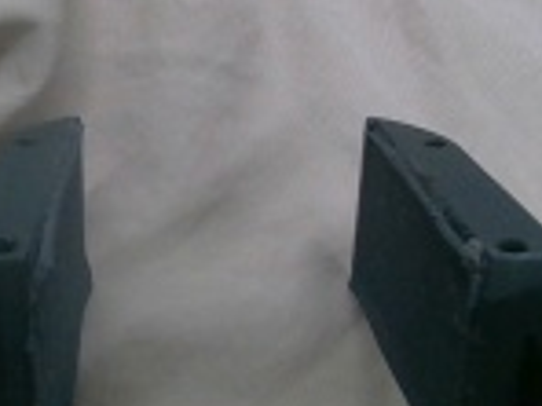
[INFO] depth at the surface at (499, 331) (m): 0.077
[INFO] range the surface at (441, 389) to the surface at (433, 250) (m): 0.013
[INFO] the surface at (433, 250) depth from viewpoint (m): 0.082
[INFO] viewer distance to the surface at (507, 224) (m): 0.080
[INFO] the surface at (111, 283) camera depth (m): 0.094
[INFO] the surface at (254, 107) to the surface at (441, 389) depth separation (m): 0.032
